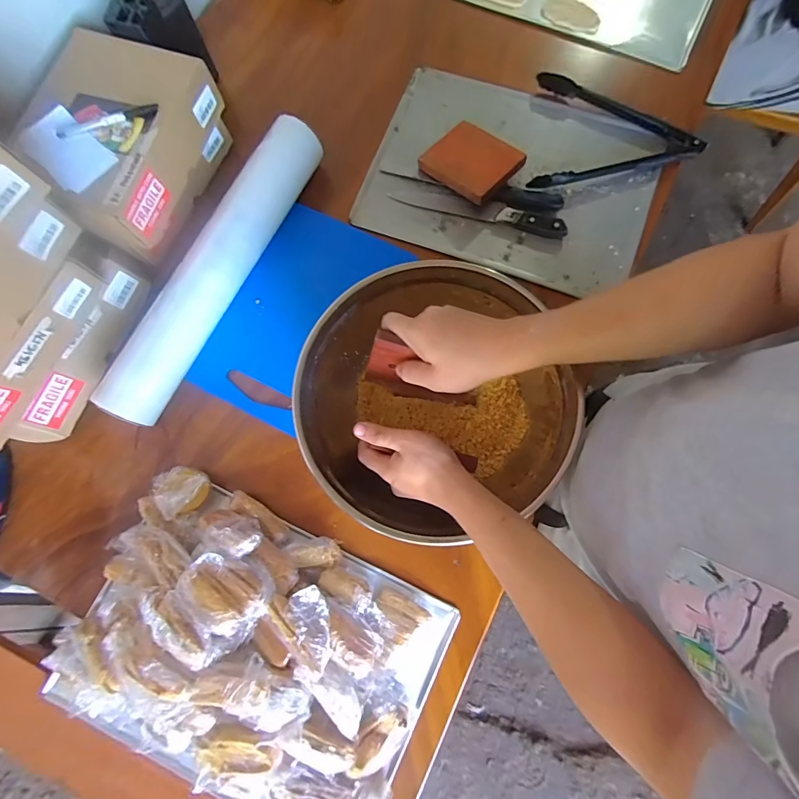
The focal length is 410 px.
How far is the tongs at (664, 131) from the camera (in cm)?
67.7
